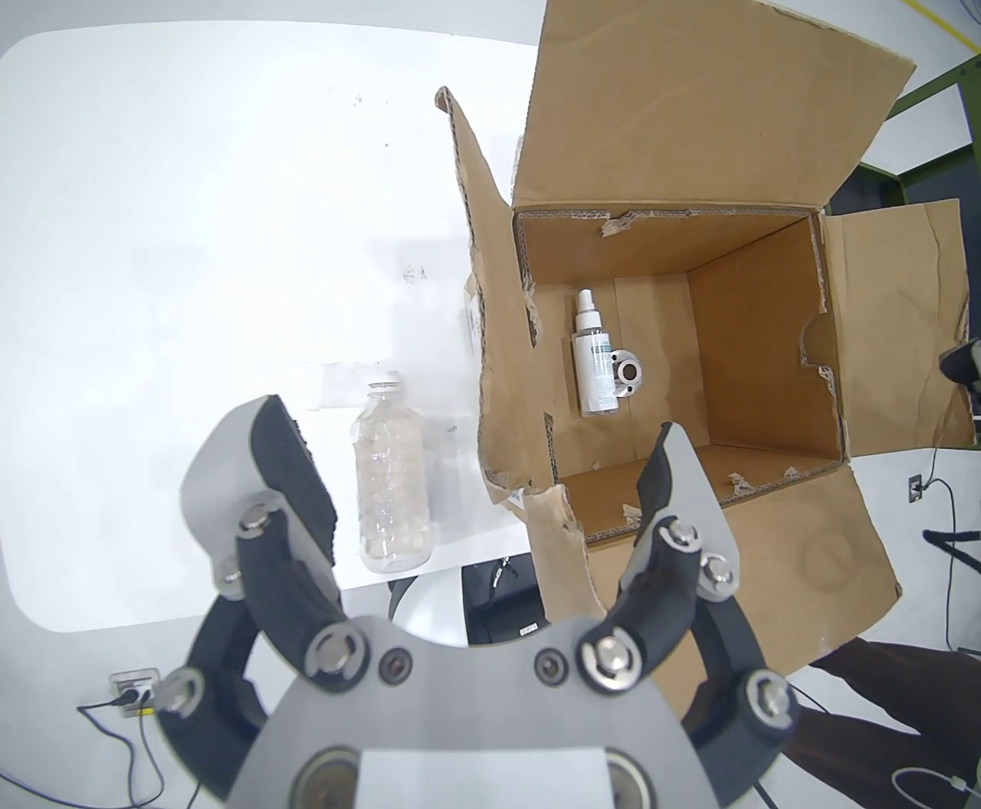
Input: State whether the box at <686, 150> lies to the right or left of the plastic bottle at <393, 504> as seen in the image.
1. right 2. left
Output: 1. right
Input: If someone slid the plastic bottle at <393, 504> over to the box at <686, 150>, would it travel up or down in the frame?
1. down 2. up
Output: 2. up
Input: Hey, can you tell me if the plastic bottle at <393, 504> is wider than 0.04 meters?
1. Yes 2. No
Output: 1. Yes
